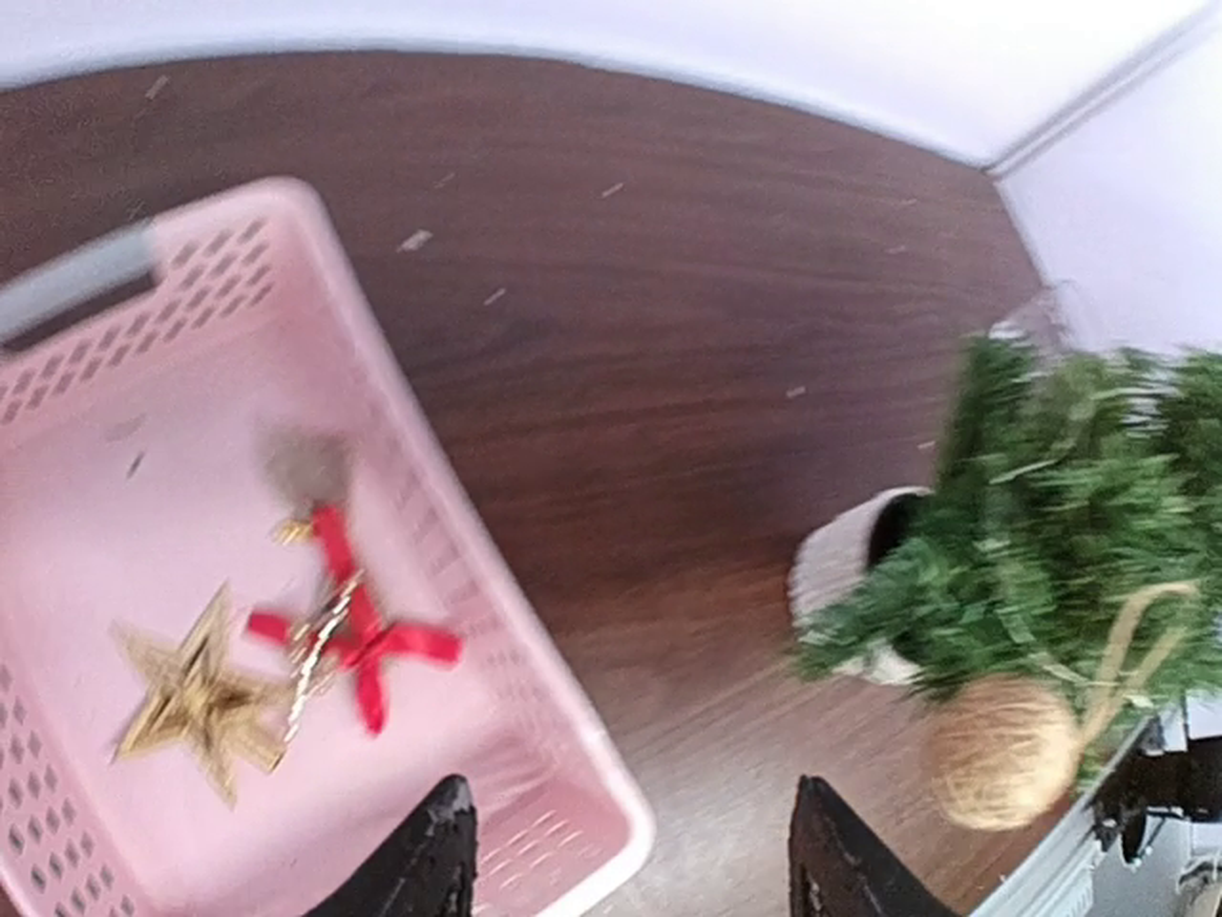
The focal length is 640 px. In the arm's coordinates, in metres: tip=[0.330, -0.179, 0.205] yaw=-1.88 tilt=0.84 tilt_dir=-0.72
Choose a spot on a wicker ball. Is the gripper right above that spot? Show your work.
Wicker ball: at (1007, 736)
Going straight down, the gripper lands at: (449, 727)
Error right in the image ≈ 0.133 m
Error up in the image ≈ 0.000 m
Image right, in the arm's axes = (cos(yaw), sin(yaw)) = (cos(-1.88), sin(-1.88)) = (-0.304, -0.953)
Image up, in the arm's axes = (-sin(yaw), cos(yaw)) = (0.953, -0.304)
Move = error right × image right + error up × image up = 0.133 × (-0.304, -0.953) + 0.000 × (0.953, -0.304) = (-0.040, -0.127) m
Goal = tip + move = (0.330, -0.179) + (-0.040, -0.127) = (0.290, -0.306) m
Length of the move = √((-0.040)² + (-0.127)²) = 0.133 m
Lined up (within 0.02 m)? 0.133 ≥ 0.02, so no
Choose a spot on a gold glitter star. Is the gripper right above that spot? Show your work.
Gold glitter star: at (205, 705)
Going straight down, the gripper lands at: (449, 727)
Error right in the image ≈ -0.110 m
Error up in the image ≈ -0.001 m
Image right, in the arm's axes = (cos(yaw), sin(yaw)) = (cos(-1.88), sin(-1.88)) = (-0.304, -0.953)
Image up, in the arm's axes = (-sin(yaw), cos(yaw)) = (0.953, -0.304)
Move = error right × image right + error up × image up = -0.110 × (-0.304, -0.953) + (-0.001) × (0.953, -0.304) = (0.032, 0.105) m
Goal = tip + move = (0.330, -0.179) + (0.032, 0.105) = (0.362, -0.074) m
Length of the move = √(0.032² + 0.105²) = 0.110 m
Lined up (within 0.02 m)? 0.110 ≥ 0.02, so no
